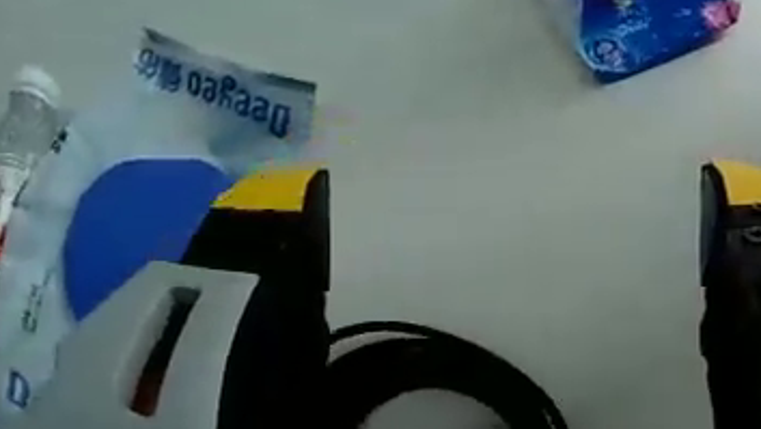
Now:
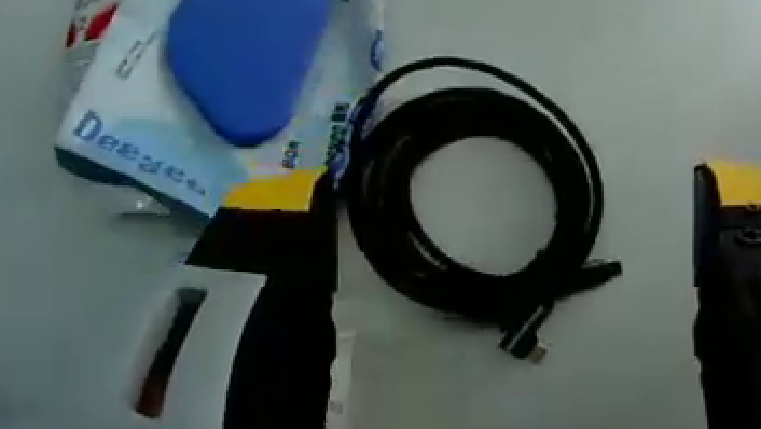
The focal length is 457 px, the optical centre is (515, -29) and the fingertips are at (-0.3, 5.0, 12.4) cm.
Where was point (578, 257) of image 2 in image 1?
out of view
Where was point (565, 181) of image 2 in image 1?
out of view
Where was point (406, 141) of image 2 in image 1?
[351, 395]
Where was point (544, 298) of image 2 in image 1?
out of view
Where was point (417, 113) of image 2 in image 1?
[360, 359]
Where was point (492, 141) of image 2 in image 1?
[448, 394]
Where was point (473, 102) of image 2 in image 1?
[423, 352]
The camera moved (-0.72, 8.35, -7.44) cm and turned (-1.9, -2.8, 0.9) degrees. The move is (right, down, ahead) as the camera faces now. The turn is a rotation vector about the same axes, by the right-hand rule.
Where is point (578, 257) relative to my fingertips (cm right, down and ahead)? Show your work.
Match in image 1: out of view, so can't triangulate
Depth by eye ~ 15.5 cm
Right of the camera ~ 2.5 cm
Down from the camera ~ 11.4 cm
From the fingertips = (right, down, depth) - fingertips = (2.5, 11.4, 15.5) - (-0.3, 5.0, 12.4) = (2.8, 6.4, 3.1) cm
Between the fingers? no
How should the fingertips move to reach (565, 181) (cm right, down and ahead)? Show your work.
Match in image 1: out of view, so can't triangulate
Depth by eye ~ 18.1 cm
Right of the camera ~ 2.2 cm
Down from the camera ~ 9.0 cm
From the fingertips = (right, down, depth) - fingertips = (2.2, 9.0, 18.1) - (-0.3, 5.0, 12.4) = (2.5, 4.0, 5.7) cm
Between the fingers? no
